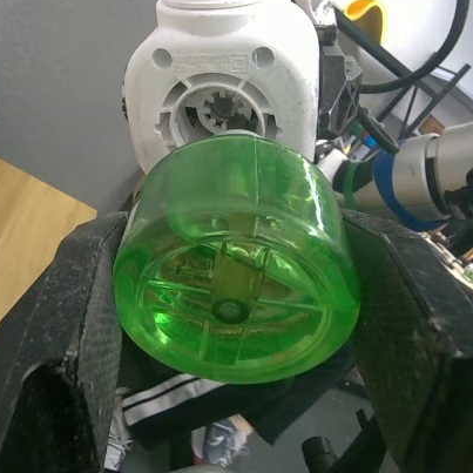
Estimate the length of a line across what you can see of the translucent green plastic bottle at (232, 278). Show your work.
Real size ≈ 5.0 cm
Edge pixels: (199, 142), (258, 381)
Apparent size = √((258 − 199)² + (381 − 142)²) = 246 px
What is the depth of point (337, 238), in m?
0.08
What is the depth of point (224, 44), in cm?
11.2
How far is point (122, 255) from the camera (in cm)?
8.2
